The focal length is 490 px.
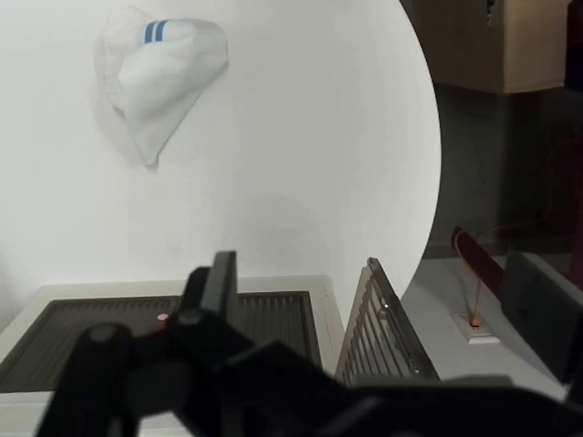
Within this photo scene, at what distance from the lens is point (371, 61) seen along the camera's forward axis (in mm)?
682

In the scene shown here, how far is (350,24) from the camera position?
66.5 centimetres

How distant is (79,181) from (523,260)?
27.80 inches

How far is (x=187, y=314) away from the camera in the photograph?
11.5 centimetres

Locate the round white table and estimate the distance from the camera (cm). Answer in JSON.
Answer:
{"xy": [315, 142], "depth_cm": 71.9}

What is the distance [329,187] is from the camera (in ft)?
2.441

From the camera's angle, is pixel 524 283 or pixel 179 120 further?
pixel 179 120

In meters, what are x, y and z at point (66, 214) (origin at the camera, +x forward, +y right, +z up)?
(0.752, -0.353, 0.006)

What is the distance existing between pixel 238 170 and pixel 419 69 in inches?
11.68

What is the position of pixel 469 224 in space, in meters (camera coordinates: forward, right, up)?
(1.645, 0.594, -0.021)

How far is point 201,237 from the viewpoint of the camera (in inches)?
30.29

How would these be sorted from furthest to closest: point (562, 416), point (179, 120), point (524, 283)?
point (179, 120), point (524, 283), point (562, 416)

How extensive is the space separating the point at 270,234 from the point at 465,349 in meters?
0.559

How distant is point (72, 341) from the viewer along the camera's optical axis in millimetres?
656

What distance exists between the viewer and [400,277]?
31.33 inches

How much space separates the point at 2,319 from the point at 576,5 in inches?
47.31

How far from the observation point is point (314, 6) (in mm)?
656

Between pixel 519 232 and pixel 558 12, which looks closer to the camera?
pixel 558 12
